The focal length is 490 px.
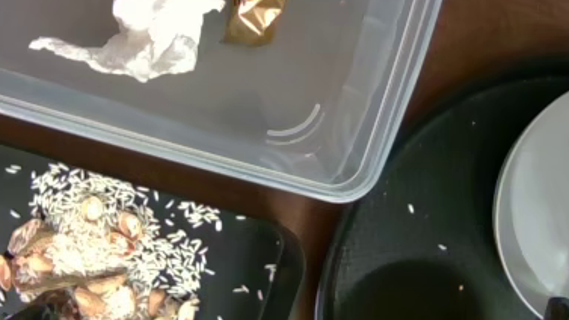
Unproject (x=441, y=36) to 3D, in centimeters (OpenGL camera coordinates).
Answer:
(10.9, 8.5, -33.3)

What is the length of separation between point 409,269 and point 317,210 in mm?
79

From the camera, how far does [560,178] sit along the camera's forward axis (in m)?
0.345

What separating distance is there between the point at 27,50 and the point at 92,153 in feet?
0.244

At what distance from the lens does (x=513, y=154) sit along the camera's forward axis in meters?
0.331

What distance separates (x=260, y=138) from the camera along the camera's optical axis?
32.6 centimetres

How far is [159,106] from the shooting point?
0.319 meters

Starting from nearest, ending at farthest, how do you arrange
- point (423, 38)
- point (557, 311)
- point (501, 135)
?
point (557, 311)
point (423, 38)
point (501, 135)

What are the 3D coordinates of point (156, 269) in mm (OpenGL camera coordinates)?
(-84, -72, -327)

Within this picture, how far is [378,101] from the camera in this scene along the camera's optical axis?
0.780 feet

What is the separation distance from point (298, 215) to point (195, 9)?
0.488 ft

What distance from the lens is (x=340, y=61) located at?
326 mm

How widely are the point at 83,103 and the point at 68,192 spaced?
5.8 cm

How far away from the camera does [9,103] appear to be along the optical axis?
0.753 feet

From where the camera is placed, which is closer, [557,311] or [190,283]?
[557,311]

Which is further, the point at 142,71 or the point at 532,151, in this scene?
the point at 532,151

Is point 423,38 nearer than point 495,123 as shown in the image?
Yes

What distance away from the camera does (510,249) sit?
1.105 feet

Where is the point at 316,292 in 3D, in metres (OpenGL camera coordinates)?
(0.022, -0.092, -0.342)

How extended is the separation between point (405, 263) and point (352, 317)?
5.3 centimetres

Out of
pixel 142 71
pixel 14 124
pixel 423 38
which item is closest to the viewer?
pixel 423 38

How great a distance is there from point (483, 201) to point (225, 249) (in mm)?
184

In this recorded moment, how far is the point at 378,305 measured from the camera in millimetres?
345
